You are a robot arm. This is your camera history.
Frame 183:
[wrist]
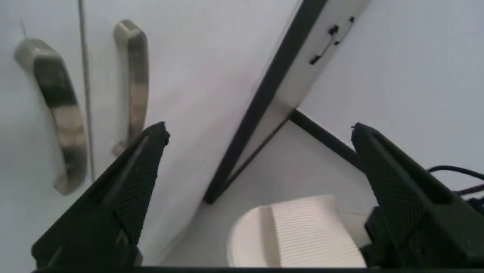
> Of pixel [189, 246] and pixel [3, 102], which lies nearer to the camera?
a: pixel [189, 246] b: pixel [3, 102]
b: pixel [3, 102]
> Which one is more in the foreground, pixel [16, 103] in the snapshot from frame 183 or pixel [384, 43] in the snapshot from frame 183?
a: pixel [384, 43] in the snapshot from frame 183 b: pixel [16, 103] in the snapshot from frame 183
b: pixel [16, 103] in the snapshot from frame 183
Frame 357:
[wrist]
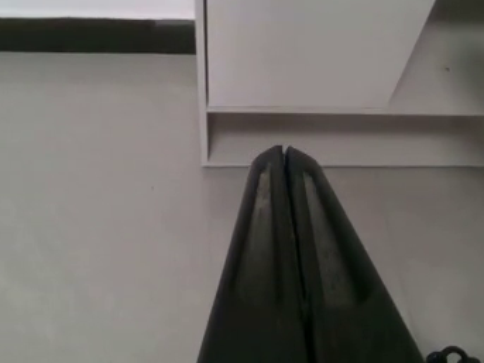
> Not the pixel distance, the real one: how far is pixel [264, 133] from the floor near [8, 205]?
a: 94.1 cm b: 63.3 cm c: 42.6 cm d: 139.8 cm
c: 42.6 cm
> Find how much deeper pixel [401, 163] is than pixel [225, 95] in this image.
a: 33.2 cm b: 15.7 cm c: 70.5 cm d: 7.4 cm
b: 15.7 cm
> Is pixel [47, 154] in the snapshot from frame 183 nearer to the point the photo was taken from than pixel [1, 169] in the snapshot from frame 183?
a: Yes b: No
b: No
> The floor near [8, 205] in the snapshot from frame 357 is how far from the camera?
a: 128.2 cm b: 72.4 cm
b: 72.4 cm
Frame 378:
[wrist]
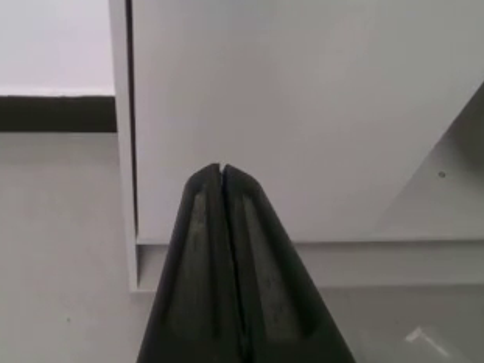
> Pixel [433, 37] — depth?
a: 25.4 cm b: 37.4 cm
b: 37.4 cm
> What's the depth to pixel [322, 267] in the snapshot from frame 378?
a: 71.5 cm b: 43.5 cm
a: 71.5 cm
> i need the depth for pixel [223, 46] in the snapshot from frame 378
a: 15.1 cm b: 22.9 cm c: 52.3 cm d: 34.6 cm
d: 34.6 cm
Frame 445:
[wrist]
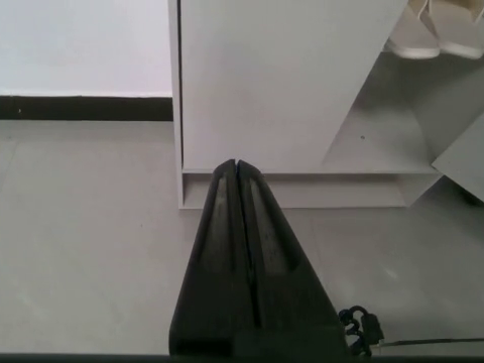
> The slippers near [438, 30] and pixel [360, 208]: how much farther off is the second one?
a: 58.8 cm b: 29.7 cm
b: 29.7 cm
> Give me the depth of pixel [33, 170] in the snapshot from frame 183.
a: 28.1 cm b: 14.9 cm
b: 14.9 cm
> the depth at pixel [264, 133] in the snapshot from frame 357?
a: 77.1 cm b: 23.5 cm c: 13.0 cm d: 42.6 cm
a: 77.1 cm
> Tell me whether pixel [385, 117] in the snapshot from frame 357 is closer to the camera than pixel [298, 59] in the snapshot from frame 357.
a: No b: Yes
a: No
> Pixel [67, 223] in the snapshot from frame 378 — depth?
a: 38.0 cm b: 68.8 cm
b: 68.8 cm
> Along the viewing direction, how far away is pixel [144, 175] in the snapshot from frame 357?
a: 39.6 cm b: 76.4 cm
b: 76.4 cm
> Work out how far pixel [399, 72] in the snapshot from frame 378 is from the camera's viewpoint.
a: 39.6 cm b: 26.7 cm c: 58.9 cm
a: 39.6 cm
